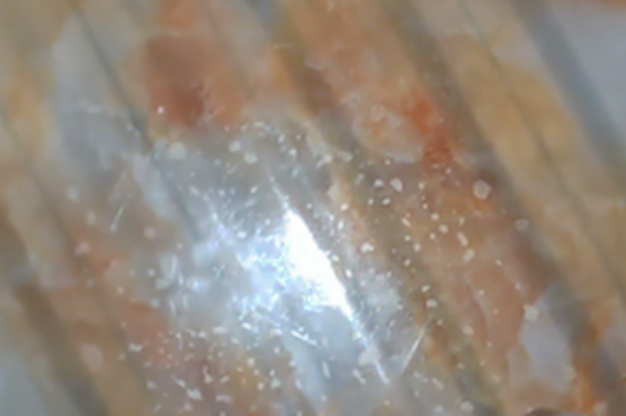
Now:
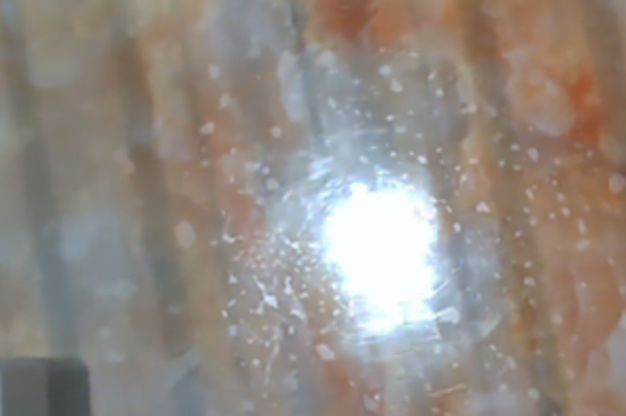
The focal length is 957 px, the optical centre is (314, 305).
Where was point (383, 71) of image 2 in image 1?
[233, 147]
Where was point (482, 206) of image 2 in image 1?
[366, 247]
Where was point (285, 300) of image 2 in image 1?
[208, 389]
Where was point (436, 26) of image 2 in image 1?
[269, 92]
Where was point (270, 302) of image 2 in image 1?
[194, 396]
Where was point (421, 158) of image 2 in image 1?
[295, 218]
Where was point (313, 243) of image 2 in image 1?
[217, 327]
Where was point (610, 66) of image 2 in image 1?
[442, 83]
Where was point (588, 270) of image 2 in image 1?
[481, 277]
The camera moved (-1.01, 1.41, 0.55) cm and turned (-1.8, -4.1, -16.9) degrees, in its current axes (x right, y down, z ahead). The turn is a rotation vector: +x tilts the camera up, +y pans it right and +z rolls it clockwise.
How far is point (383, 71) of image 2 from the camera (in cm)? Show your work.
Same point in image 1: (233, 147)
Lens distortion: small
With the camera's turn undone = (233, 147) rotated by (1.8, 4.1, 16.9) degrees = (354, 110)
Shift in y = 110 - 71 = 39 px
Pixels from centre = 110 - 305 = -195 px
Depth = (focal length × move down - pixels from centre × move ahead) / shift = (957 × 1.41 - (-195) × 0.55) / 39 = (1349.37 - (-107.25)) / 39 = 1456.62 / 39 = 37.3 cm
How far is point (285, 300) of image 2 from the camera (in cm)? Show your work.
Same point in image 1: (208, 389)
Lens distortion: small
With the camera's turn undone = (208, 389) rotated by (1.8, 4.1, 16.9) degrees = (261, 335)
Shift in y = 335 - 300 = 35 px
Pixels from centre = 335 - 305 = 30 px
Depth = (focal length × move down - pixels from centre × move ahead) / shift = (957 × 1.41 - 30 × 0.55) / 35 = (1349.37 - 16.5) / 35 = 1332.87 / 35 = 38.1 cm
